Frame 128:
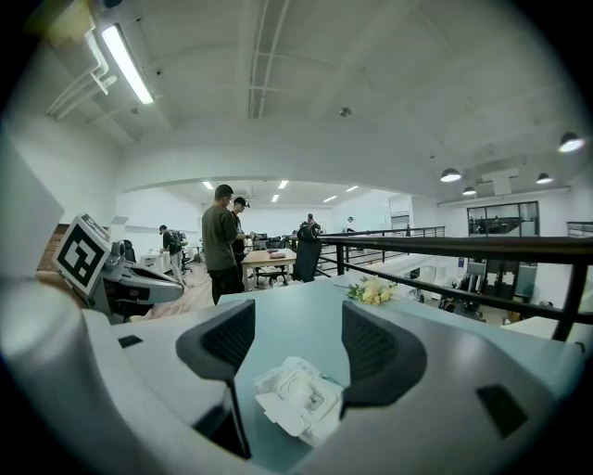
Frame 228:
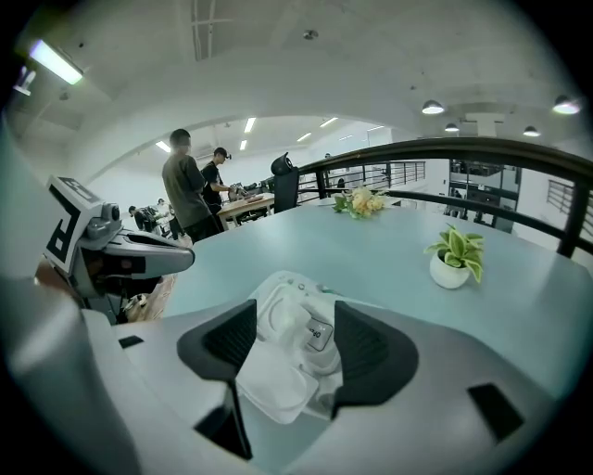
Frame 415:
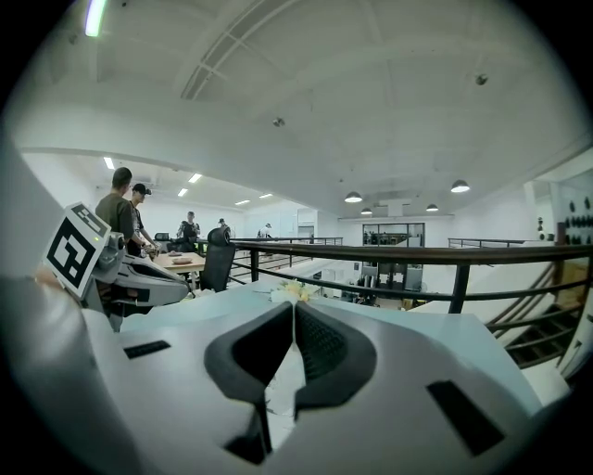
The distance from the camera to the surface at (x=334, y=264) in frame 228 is 0.9ft.
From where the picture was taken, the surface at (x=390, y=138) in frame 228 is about 12.1ft away.
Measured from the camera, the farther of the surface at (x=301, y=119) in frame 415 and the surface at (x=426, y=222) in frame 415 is the surface at (x=426, y=222) in frame 415.
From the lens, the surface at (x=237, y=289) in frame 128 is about 4.1ft away.
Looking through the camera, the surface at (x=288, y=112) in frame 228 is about 6.8ft away.
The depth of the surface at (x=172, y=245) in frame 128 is 9.2ft.
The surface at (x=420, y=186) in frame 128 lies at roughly 12.3ft from the camera.
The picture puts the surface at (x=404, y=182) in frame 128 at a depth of 11.4ft.
